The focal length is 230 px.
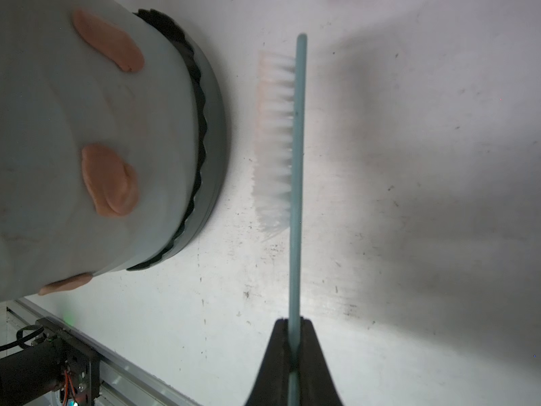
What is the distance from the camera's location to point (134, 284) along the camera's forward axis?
0.263m

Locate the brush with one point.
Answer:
(296,228)

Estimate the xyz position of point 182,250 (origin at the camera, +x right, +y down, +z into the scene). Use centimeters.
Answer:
(-8.1, 4.1, 22.0)

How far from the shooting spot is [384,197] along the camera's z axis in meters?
0.128

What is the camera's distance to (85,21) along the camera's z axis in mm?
125

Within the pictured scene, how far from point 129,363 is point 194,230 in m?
0.193

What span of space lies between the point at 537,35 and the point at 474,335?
0.135m

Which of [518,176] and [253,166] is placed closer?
[518,176]

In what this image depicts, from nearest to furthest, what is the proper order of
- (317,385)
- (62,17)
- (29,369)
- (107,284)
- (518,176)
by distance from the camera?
1. (317,385)
2. (518,176)
3. (62,17)
4. (107,284)
5. (29,369)

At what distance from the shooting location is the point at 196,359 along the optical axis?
0.699 ft

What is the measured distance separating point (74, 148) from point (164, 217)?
0.061 metres

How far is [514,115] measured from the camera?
9.8 cm

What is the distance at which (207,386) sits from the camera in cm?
20.6

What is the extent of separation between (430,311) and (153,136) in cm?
18.7

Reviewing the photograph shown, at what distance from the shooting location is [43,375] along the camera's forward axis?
0.319m

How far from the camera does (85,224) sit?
131mm

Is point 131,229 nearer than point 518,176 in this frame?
No

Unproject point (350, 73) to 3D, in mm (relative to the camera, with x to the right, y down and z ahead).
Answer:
(50, -75, 137)
